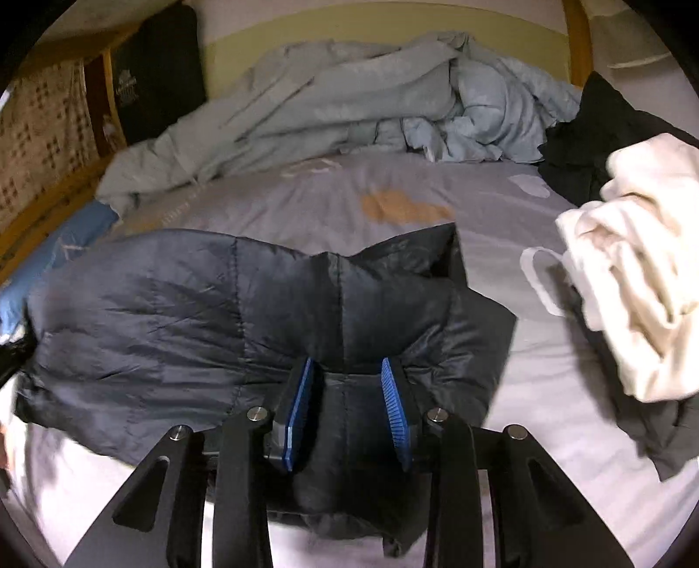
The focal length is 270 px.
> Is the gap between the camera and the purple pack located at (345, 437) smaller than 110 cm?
purple pack not visible
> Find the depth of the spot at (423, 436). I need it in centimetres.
6.9 cm
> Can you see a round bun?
no
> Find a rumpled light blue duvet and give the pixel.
(350, 101)
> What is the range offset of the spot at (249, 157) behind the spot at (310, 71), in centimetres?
14.4 cm
